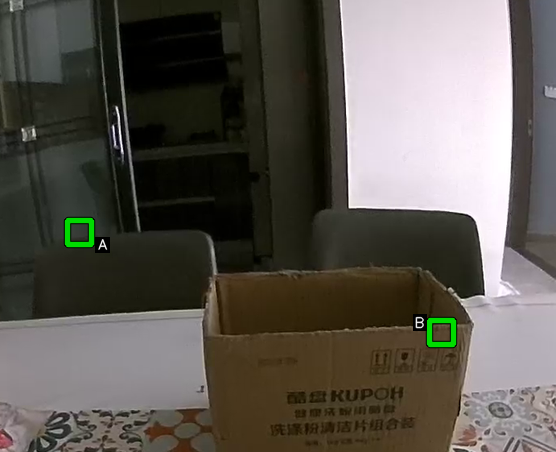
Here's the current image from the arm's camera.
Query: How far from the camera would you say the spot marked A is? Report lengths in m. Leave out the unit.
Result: 1.75
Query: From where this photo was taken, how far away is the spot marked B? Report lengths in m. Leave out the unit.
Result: 0.39
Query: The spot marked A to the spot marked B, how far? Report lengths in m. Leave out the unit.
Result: 1.62
